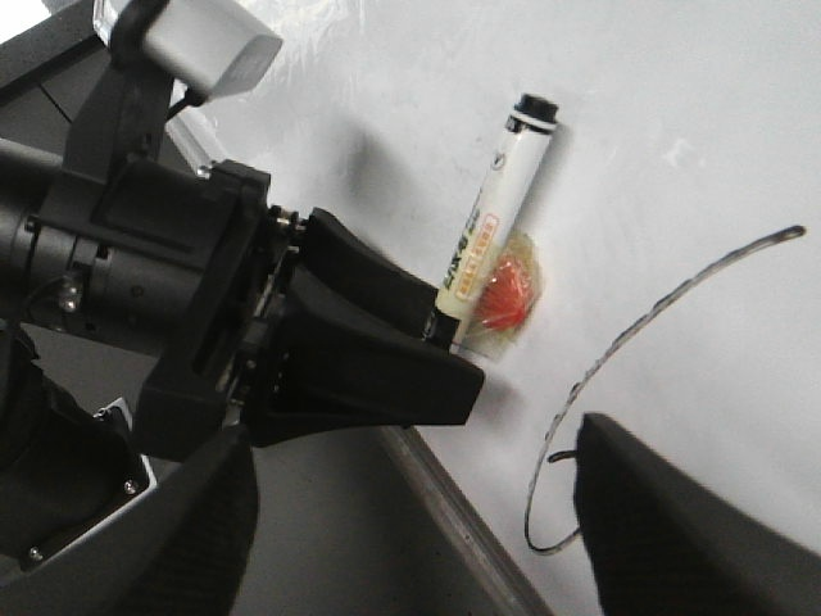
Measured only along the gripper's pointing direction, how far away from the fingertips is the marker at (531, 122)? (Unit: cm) The marker at (531, 122) is 11.3 centimeters ahead.
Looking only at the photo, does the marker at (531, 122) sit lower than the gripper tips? No.
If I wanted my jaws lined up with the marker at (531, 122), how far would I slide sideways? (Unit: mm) Something like 39 millimeters to the right.
